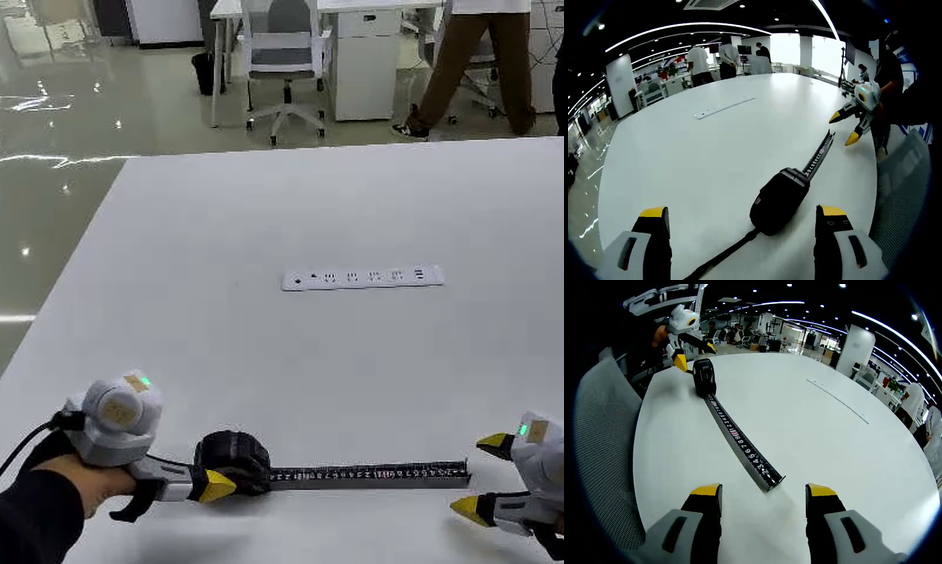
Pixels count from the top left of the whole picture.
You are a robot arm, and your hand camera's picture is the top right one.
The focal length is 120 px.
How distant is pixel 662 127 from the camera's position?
1.277 ft

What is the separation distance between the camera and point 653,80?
1.786 meters

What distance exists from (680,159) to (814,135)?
37.8 centimetres

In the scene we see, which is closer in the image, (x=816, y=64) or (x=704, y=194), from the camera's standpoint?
(x=704, y=194)

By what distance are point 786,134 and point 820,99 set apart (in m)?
0.590

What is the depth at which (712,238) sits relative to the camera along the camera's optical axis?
0.138 m

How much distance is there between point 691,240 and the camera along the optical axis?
13.1cm

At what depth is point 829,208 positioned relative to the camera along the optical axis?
8.3 centimetres

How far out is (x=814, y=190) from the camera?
0.201 metres

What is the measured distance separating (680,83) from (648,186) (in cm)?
308.2

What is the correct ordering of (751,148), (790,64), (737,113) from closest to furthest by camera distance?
1. (751,148)
2. (737,113)
3. (790,64)

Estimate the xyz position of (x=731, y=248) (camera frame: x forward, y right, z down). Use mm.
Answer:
(127, -24, 137)

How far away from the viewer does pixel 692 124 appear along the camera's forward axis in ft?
1.281

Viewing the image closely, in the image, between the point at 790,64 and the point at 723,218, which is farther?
the point at 790,64

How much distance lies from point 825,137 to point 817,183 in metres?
0.197

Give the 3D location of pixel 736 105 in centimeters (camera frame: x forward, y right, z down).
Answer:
(52.5, -5.7, -19.0)

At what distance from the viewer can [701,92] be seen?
2.485ft
